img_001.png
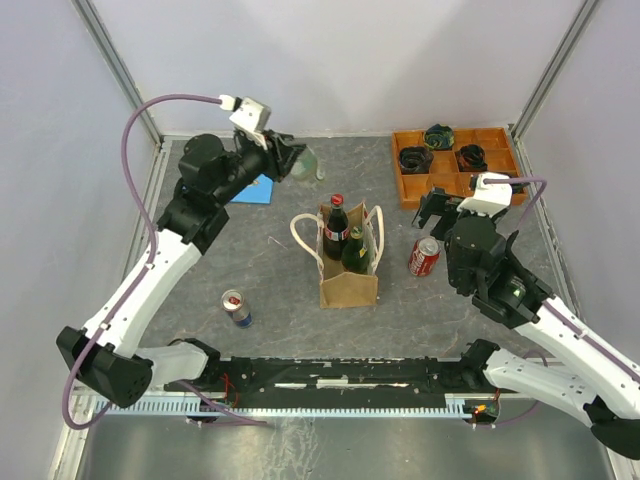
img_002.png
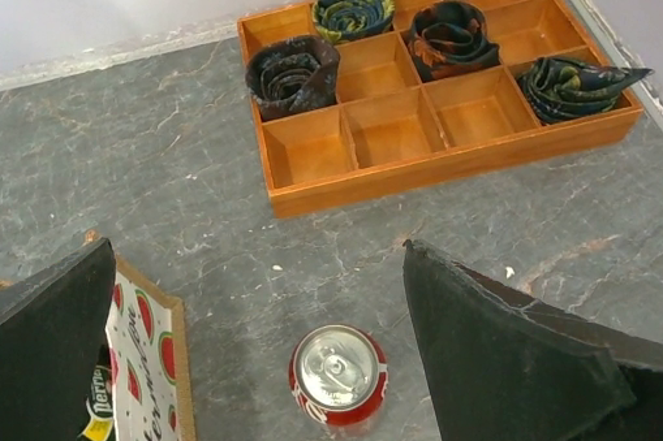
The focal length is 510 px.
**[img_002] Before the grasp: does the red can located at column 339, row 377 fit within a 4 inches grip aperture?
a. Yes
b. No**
a

